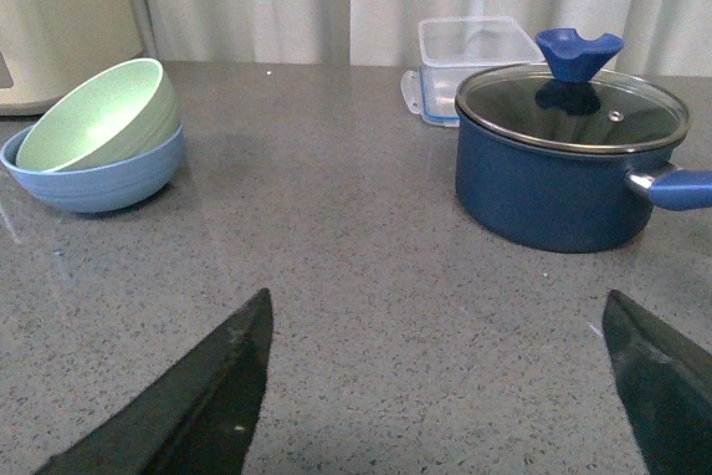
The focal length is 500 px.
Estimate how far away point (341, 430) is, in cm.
24.1
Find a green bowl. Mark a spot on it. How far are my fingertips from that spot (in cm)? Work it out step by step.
Where the fingertips would meet: at (427, 302), depth ~ 10.0 cm
Green bowl: at (68, 141), depth ~ 43.4 cm
Forward = object depth - fingertip depth = 43.4 - 10.0 = 33.4 cm
Right of the fingertips ~ -29.0 cm
Down from the fingertips ~ -6.7 cm
Distance = sqrt(forward**2 + right**2 + down**2) = sqrt(33.4**2 + (-29.0)**2 + (-6.7)**2) = 44.7 cm
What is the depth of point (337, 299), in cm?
31.9
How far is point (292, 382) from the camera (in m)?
0.265
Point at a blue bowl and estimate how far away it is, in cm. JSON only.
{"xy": [116, 185], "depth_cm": 37.1}
